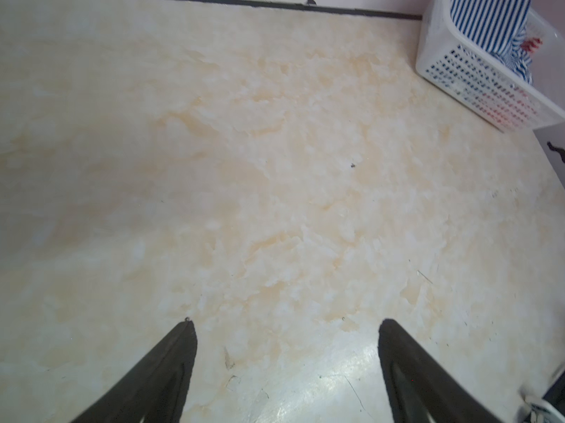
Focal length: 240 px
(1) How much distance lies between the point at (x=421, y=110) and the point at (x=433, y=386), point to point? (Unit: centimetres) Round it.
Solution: 52
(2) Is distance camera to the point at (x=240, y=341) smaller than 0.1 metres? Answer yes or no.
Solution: No
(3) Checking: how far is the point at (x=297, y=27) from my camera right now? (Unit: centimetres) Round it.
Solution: 41
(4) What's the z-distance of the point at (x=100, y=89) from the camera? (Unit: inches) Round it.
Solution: 11
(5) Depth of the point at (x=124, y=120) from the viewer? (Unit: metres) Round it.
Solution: 0.28
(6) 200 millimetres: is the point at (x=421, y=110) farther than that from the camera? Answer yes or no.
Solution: Yes
